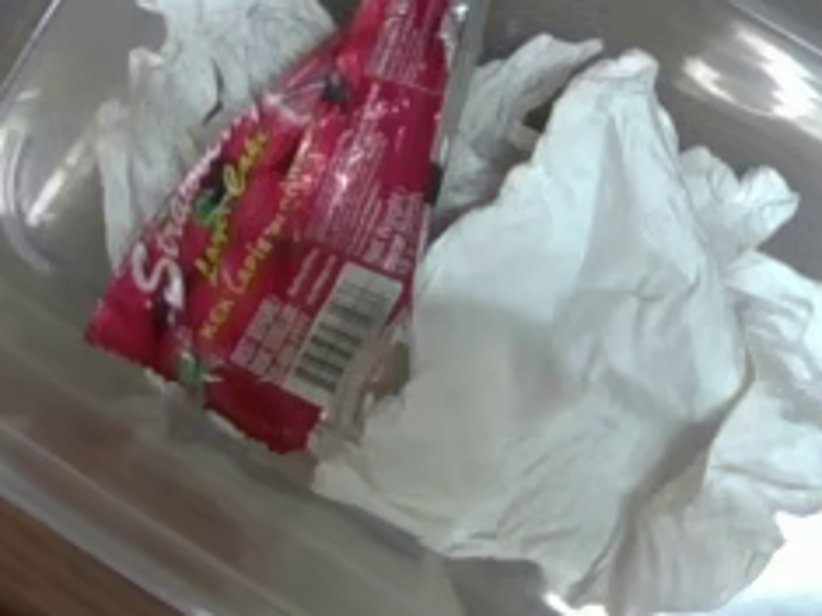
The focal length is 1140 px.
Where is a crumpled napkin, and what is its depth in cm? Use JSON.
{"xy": [603, 348], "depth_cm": 26.5}
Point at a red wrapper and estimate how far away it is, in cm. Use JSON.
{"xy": [295, 190], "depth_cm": 26.7}
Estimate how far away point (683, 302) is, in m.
0.26
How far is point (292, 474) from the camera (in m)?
0.29
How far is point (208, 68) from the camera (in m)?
0.29
